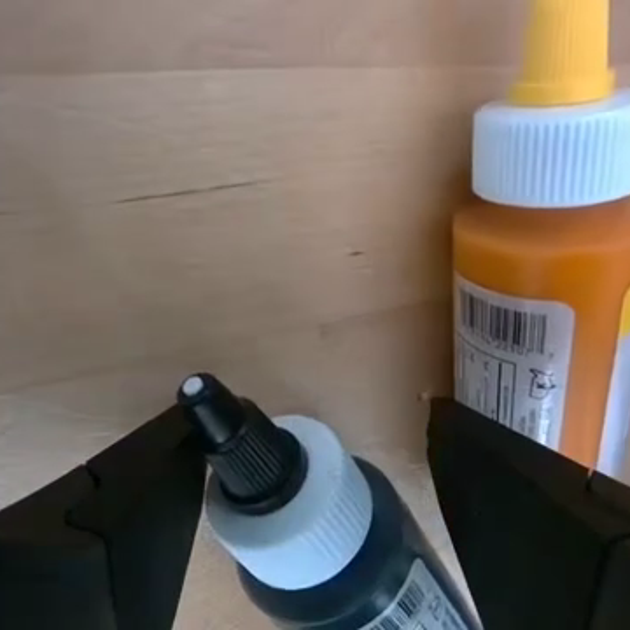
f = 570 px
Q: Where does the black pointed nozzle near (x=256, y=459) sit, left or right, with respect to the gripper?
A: left
